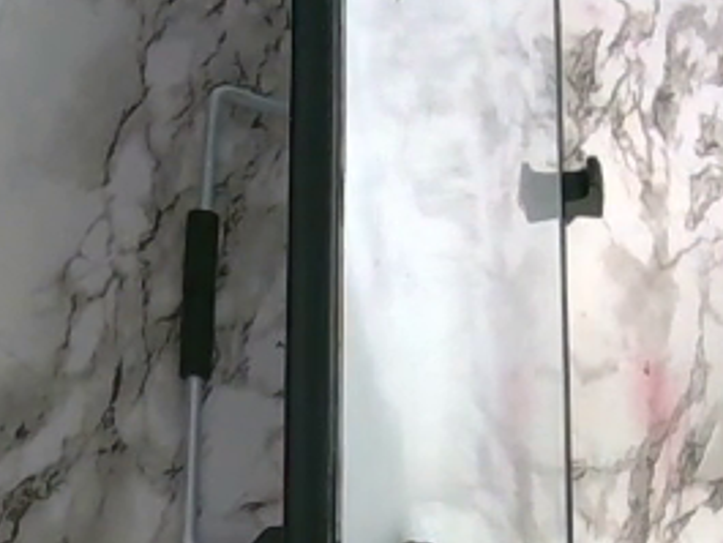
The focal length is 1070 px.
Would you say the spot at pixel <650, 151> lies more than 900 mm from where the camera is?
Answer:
no
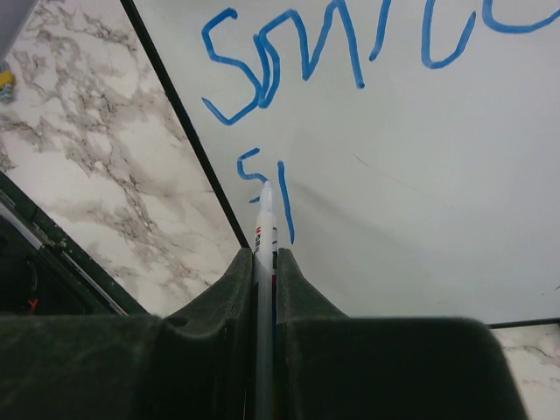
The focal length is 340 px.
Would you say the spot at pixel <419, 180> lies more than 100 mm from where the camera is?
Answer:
yes
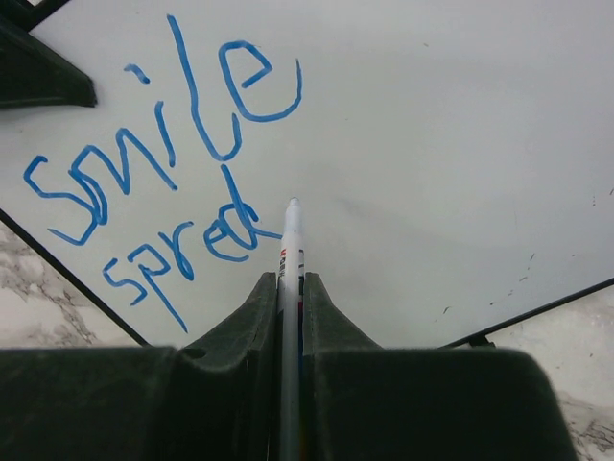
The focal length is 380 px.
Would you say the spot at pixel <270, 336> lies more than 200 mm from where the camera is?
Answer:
no
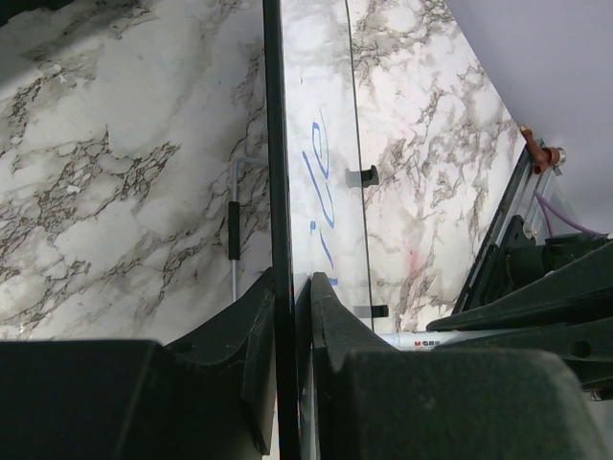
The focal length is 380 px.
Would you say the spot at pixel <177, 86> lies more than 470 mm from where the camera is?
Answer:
no
